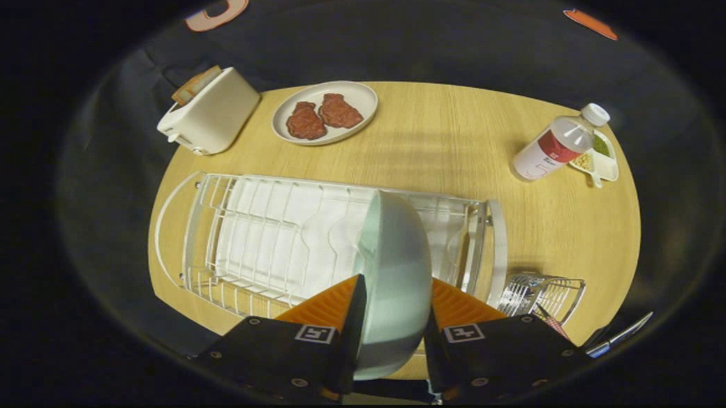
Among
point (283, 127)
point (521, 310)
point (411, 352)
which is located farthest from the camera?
point (283, 127)

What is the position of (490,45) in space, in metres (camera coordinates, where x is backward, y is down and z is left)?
(-0.265, -0.331, -0.220)

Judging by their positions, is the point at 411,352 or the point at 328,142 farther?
the point at 328,142

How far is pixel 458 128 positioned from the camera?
334 millimetres

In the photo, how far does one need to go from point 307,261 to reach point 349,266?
0.205 ft

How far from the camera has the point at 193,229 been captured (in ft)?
0.976

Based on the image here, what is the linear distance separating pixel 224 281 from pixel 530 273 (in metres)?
0.480

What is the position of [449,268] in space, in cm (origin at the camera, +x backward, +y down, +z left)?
(-27.1, 9.7, -11.1)

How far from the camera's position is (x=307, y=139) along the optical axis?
0.368 meters

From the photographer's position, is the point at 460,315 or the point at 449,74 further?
the point at 449,74

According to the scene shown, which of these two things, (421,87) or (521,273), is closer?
(521,273)

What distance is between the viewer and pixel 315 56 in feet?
1.269

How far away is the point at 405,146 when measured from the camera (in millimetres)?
342

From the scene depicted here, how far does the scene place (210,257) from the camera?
1.139 feet

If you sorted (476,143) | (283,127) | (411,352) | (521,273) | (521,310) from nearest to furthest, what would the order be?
(411,352) → (521,310) → (521,273) → (476,143) → (283,127)

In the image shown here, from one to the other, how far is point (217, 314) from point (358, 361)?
1.310ft

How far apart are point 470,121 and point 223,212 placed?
1.557 ft

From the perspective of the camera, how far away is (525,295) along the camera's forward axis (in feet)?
0.671

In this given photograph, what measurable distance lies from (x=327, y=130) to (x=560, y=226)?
426 mm

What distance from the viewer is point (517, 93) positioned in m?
0.346

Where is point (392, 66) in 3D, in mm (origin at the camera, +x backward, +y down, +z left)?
(-385, -322, -53)

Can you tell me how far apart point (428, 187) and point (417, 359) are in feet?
0.950

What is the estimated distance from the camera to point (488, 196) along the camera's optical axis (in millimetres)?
294
